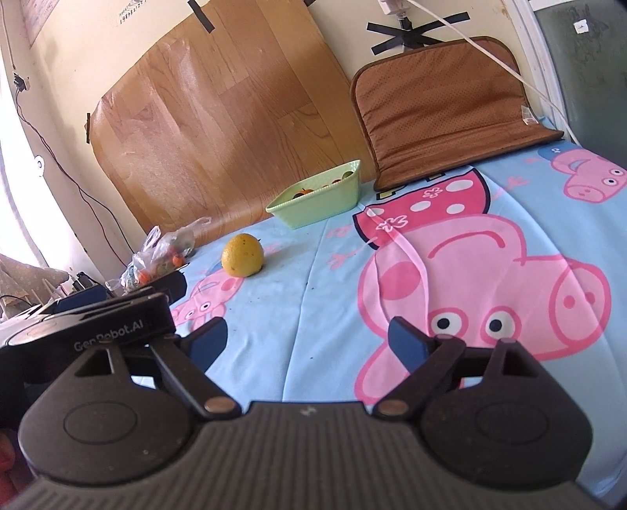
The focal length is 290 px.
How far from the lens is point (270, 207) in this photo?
1.723ft

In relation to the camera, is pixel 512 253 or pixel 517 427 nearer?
pixel 517 427

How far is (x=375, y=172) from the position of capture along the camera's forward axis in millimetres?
600

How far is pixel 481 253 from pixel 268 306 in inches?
9.13

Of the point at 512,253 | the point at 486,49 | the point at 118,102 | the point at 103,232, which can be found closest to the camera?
the point at 512,253

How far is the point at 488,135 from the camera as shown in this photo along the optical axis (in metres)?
0.452

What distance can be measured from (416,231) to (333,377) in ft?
0.616

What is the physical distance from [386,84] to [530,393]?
0.582 m

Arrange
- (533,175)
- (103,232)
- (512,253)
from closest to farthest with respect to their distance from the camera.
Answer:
(512,253) < (533,175) < (103,232)

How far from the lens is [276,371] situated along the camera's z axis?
23.6 cm

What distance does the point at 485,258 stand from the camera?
221 millimetres

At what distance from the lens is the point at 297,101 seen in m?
0.552

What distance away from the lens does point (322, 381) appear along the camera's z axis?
20.5cm

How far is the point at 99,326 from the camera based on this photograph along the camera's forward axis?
10.1cm

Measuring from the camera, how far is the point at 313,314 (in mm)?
279

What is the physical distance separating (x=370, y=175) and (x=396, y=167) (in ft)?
0.260

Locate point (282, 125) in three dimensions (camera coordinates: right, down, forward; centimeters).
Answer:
(-5.0, -27.5, 59.0)

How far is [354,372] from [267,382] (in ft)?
0.257

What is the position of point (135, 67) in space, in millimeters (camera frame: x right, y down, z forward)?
(-450, -485, 556)

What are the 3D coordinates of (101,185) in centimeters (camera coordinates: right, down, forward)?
(-68.6, -22.5, 78.9)

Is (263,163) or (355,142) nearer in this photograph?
(355,142)

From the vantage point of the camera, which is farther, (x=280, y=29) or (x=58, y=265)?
(x=58, y=265)

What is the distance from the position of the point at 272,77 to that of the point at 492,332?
1.911 feet
